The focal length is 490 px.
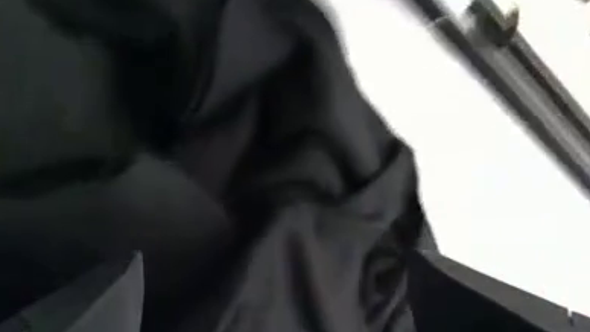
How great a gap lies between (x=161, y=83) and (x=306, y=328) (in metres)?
0.10

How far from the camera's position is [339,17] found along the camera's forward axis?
0.31 metres

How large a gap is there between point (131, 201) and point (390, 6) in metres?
0.28

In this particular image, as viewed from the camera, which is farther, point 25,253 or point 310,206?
point 310,206

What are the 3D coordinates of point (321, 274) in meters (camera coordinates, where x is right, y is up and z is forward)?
(0.008, -0.036, 0.166)

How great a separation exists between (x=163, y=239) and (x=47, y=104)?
6.3 cm

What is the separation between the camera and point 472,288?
3.41 inches

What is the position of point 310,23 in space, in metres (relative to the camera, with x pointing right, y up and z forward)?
(0.005, 0.052, 0.187)

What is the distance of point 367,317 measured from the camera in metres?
0.19

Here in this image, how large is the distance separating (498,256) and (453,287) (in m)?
0.29

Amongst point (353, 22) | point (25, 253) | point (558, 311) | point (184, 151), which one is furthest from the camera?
point (353, 22)

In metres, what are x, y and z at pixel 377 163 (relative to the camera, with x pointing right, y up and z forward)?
(0.031, 0.001, 0.199)

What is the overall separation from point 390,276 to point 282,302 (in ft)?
0.22

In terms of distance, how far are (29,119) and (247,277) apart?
86 mm

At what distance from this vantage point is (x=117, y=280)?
84mm

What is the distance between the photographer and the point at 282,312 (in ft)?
0.51

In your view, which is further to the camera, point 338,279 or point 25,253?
point 338,279

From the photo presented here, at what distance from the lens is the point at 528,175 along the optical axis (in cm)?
41.7

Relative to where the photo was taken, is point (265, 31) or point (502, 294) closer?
point (502, 294)

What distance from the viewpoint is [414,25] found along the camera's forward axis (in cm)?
37.0

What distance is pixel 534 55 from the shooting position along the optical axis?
18.38 inches

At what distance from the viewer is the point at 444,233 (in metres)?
0.32

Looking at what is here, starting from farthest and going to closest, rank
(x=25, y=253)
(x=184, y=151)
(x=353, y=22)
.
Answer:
(x=353, y=22) → (x=184, y=151) → (x=25, y=253)
